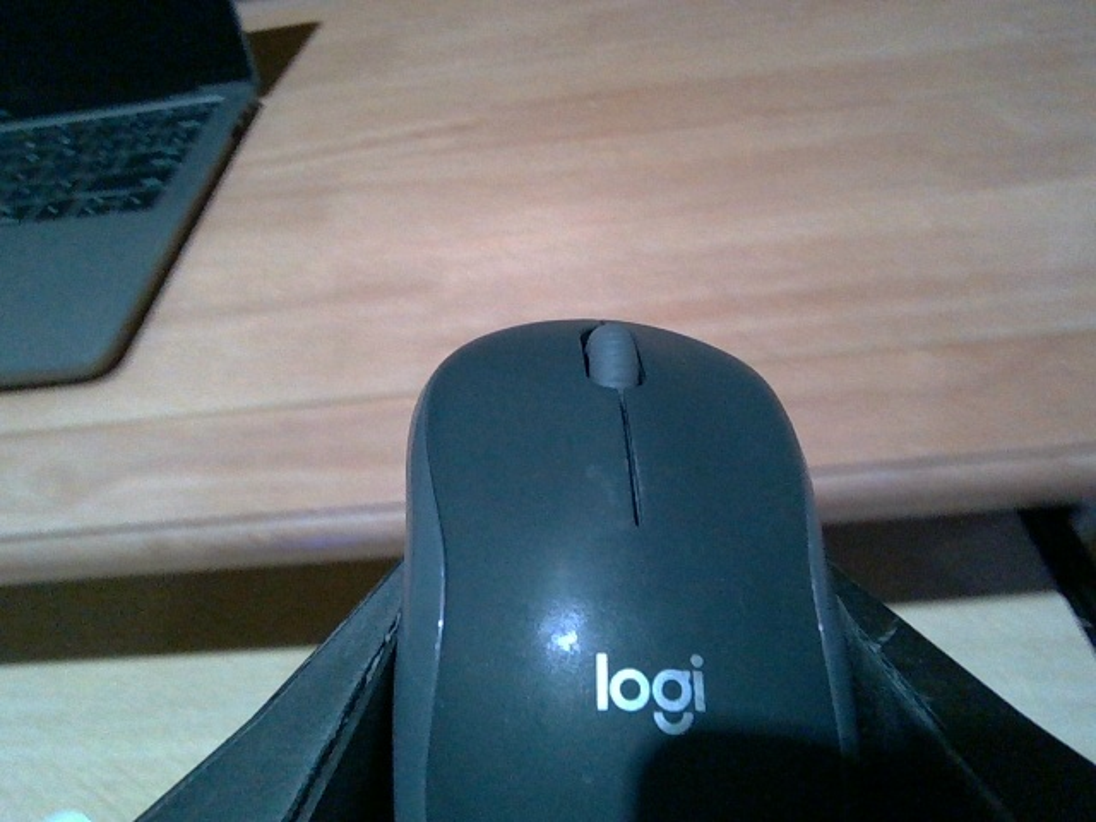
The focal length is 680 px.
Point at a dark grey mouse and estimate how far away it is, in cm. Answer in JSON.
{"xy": [622, 646], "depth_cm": 7.1}
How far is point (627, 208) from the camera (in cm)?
25.6
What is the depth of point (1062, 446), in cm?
16.8
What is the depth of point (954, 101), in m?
0.29
